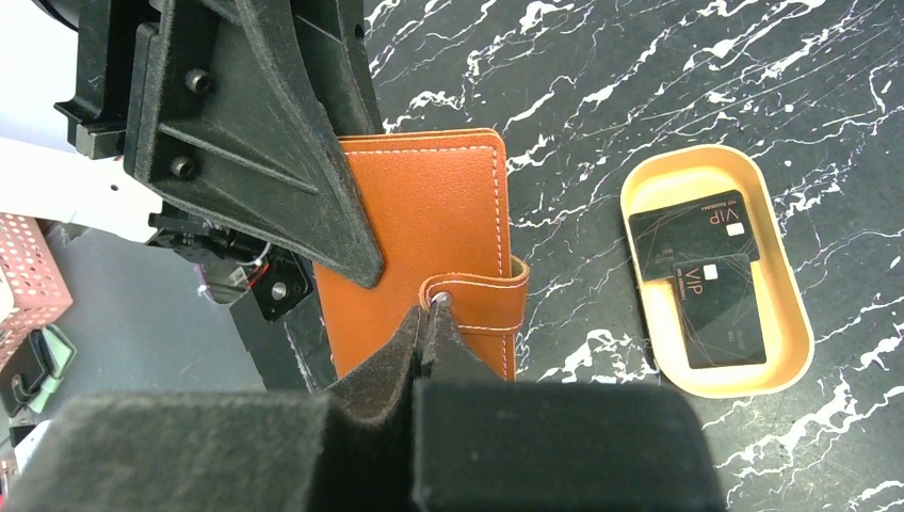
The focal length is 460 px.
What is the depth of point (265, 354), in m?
0.528
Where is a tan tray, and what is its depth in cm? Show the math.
Position in the image: (685, 175)
Endpoints: (684, 150), (745, 395)
Size in pixels = sqrt((745 - 684)^2 + (395 - 150)^2) = 252 px
True size: about 19.3 cm
Depth = focal length * true size / size in pixels = 460 * 19.3 / 252 = 35.2 cm
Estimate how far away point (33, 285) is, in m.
0.651
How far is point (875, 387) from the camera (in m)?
0.326
